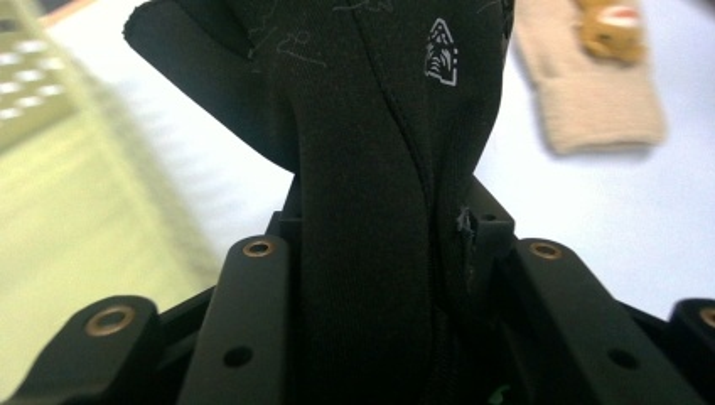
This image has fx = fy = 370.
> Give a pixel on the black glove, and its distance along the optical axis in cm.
(x=380, y=169), 7.4 cm
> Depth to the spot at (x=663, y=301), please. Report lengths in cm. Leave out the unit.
22.5
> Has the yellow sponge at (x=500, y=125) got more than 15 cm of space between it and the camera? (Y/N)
Not found
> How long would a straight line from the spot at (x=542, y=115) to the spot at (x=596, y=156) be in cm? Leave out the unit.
4.5
